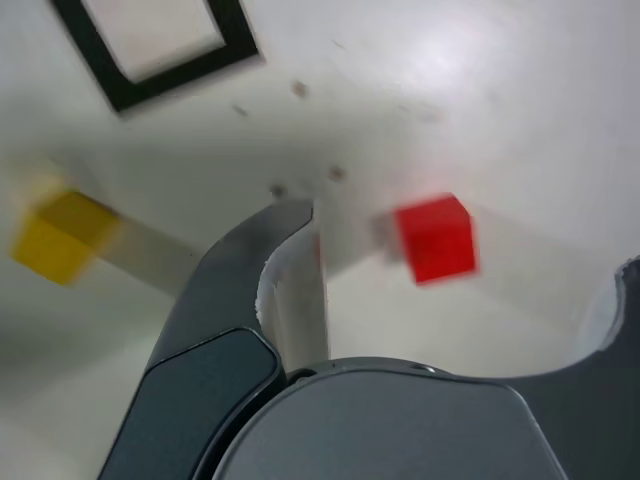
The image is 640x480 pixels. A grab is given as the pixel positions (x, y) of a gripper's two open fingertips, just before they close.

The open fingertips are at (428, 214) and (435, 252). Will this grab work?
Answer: No

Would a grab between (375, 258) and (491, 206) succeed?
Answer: Yes

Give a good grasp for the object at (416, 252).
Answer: [[384, 245], [480, 221]]

